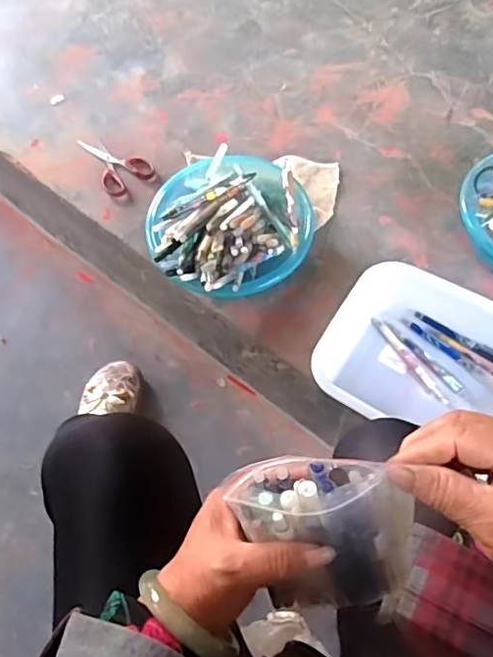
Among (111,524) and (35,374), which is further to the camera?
(35,374)

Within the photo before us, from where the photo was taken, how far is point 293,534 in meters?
0.32

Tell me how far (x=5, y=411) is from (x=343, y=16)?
0.96 meters

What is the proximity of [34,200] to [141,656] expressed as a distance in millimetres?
895

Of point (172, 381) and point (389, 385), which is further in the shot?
point (172, 381)

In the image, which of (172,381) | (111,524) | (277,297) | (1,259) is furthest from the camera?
(1,259)

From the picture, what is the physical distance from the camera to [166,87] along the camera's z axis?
102.3cm

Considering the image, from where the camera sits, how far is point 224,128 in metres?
0.97

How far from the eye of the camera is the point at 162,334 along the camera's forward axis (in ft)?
3.18

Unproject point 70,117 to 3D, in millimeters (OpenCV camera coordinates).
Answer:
(-310, -369, 991)

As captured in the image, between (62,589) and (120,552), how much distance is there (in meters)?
0.05

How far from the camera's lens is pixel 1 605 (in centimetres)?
77.8

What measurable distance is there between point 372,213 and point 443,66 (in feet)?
1.26

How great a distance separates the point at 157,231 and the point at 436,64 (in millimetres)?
651

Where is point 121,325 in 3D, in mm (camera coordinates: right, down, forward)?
(-221, -5, 985)

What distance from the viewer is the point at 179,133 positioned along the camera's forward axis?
95.9 cm

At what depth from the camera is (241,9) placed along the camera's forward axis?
113.5 cm

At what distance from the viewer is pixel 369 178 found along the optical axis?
0.91 meters

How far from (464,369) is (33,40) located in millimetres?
995

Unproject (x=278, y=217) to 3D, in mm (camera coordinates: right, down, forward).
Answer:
(45, -155, 795)

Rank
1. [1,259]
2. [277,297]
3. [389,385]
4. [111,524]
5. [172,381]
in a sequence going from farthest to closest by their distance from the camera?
[1,259]
[172,381]
[277,297]
[389,385]
[111,524]

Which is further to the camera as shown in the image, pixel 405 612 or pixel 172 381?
pixel 172 381

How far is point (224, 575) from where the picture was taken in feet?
1.02
